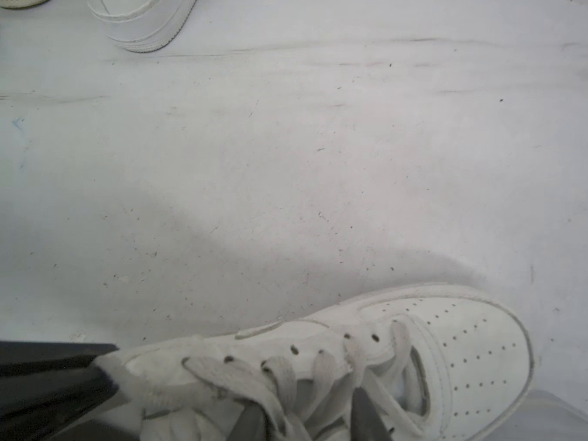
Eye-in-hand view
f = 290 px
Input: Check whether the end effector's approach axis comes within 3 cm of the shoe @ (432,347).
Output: no
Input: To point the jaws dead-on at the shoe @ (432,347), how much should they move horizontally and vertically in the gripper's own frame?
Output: The gripper should go 2.4 in right and 0.9 in down.
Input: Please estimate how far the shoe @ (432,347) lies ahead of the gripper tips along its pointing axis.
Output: The shoe @ (432,347): 1.8 in.
